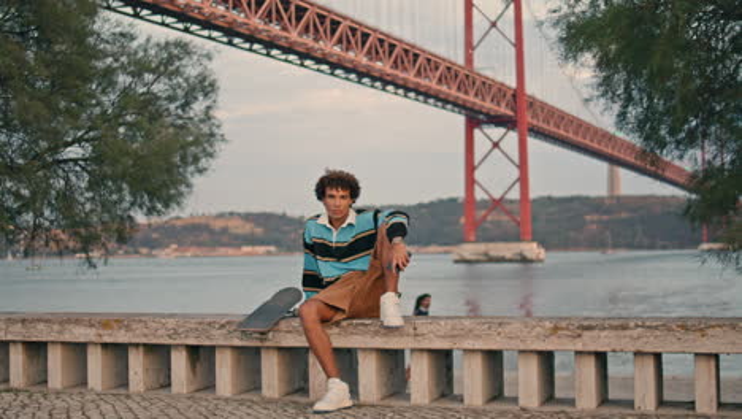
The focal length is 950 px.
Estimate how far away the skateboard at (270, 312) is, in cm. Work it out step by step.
Edges: (244, 331), (298, 288)
Physical size: about 35.0 cm
Size in pixels = sqrt((298 - 244)^2 + (331 - 288)^2) = 69 px
Depth = focal length * physical size / size in pixels = 950 * 35.0 / 69 = 481.9 cm
